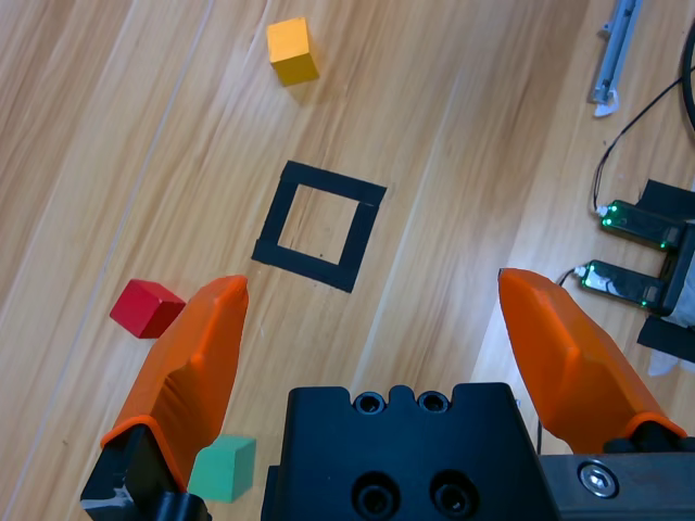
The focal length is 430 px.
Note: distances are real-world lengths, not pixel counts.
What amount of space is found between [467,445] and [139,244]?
43.4 cm

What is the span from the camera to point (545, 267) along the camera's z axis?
349 mm

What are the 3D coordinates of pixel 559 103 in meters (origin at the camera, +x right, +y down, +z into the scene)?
(0.186, -0.140, 0.369)

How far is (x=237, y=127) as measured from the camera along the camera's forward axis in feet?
1.422

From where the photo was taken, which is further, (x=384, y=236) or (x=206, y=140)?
(x=206, y=140)

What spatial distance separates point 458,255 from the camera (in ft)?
1.200

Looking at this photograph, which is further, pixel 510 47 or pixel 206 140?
pixel 206 140

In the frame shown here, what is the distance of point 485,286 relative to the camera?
0.357 meters

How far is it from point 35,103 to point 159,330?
0.334 metres

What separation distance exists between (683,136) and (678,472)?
37.6 centimetres

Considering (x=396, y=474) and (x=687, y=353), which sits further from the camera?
(x=687, y=353)

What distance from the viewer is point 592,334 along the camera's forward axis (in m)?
0.102

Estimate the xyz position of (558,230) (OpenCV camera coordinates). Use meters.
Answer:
(0.176, -0.027, 0.352)

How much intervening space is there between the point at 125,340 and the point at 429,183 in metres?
0.330

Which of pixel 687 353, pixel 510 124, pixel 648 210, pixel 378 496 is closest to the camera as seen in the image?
pixel 378 496

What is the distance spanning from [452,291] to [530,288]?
9.60 inches

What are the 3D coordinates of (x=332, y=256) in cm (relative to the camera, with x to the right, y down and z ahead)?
(-1.2, -0.6, 38.9)

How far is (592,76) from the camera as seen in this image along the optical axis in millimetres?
367

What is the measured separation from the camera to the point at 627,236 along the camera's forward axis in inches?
13.12

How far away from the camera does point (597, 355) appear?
0.096 metres

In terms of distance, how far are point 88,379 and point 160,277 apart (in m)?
0.125

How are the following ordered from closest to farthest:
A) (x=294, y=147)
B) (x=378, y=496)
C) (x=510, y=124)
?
(x=378, y=496) → (x=510, y=124) → (x=294, y=147)

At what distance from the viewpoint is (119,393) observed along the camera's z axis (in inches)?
16.21
